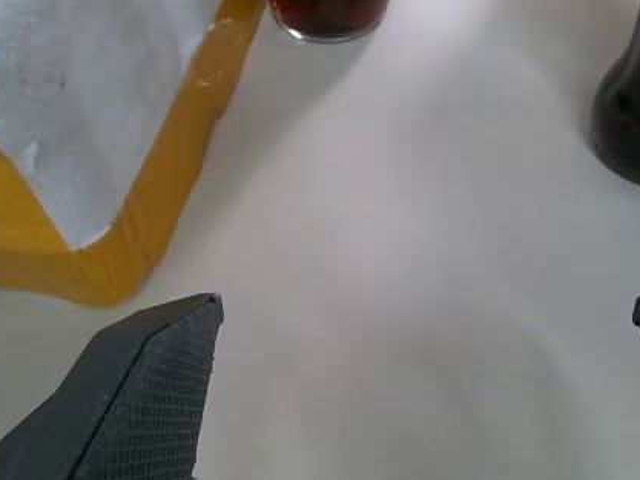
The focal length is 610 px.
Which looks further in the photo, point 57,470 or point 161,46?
point 161,46

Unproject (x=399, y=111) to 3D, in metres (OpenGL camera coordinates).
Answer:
(0.033, 0.053, -0.248)

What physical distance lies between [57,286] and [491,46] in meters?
0.198

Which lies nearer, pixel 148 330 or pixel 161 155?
pixel 148 330

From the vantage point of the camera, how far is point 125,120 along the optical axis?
0.188 metres

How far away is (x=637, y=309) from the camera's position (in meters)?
0.102

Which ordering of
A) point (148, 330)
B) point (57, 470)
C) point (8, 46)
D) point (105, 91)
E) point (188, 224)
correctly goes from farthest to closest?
point (188, 224)
point (105, 91)
point (8, 46)
point (148, 330)
point (57, 470)

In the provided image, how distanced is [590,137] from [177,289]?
166 millimetres

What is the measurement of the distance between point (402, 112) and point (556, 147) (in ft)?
0.205

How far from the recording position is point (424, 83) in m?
0.256

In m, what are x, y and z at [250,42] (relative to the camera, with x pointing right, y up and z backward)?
(-0.030, 0.087, -0.274)

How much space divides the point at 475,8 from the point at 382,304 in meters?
0.159

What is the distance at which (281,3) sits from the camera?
260mm

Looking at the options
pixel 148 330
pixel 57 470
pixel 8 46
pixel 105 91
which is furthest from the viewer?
pixel 105 91

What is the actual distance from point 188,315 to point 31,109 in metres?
0.087

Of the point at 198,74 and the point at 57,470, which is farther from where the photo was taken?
the point at 198,74

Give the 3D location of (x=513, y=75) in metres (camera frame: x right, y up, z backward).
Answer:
(0.081, 0.069, -0.252)

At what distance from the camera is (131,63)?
0.187 m

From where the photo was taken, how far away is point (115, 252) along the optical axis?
0.193 metres

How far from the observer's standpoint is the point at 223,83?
251 mm

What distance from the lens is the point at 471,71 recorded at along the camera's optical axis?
10.09 inches

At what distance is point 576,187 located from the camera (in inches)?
8.61

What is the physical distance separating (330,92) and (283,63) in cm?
2.8
